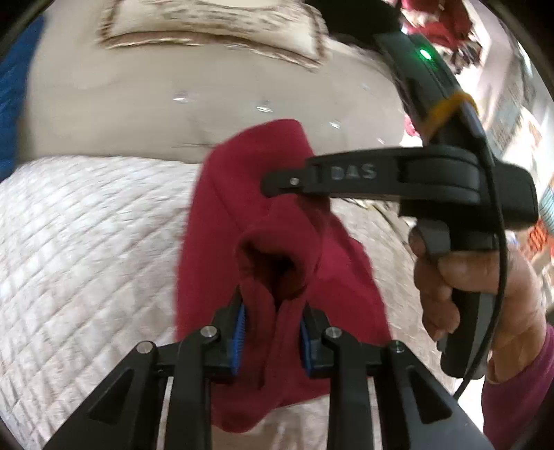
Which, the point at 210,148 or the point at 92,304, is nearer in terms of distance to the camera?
the point at 92,304

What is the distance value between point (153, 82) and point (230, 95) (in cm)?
15.5

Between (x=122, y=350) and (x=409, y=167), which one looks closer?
(x=409, y=167)

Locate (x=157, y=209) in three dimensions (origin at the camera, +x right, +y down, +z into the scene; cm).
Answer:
(-16.3, -3.9, 28.1)

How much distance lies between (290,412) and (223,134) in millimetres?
442

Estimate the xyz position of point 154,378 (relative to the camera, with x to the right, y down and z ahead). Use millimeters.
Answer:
(-39, 49, 53)

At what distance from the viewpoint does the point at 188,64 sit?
272 mm

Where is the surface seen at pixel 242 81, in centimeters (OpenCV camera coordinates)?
(-4.7, -28.8, 31.5)

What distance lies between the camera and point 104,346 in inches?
5.53

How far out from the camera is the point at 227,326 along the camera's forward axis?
0.077 metres

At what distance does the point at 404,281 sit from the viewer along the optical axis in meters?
0.374

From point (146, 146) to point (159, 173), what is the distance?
8.0cm

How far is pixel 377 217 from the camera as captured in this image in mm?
540

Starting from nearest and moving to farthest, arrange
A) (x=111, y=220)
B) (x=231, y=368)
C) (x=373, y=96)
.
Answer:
1. (x=231, y=368)
2. (x=111, y=220)
3. (x=373, y=96)

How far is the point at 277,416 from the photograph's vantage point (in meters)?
0.148

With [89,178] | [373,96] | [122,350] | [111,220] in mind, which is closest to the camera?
[122,350]

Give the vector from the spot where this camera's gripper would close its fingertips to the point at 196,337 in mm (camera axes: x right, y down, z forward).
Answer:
(-26, 2, -62)

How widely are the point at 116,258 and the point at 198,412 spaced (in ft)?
0.781

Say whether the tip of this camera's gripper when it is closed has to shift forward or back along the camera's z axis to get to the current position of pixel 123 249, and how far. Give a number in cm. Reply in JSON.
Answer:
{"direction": "forward", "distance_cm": 9.0}

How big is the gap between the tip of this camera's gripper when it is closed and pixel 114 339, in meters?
0.168

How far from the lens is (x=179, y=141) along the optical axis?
35.8 centimetres

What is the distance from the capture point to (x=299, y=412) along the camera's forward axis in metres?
0.155

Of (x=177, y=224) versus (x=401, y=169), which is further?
(x=177, y=224)

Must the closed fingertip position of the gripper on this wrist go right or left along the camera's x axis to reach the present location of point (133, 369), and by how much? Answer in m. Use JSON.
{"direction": "left", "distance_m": 0.045}

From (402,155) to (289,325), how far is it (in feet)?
0.280

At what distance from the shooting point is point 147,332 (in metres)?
0.172

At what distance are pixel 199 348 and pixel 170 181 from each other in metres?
0.336
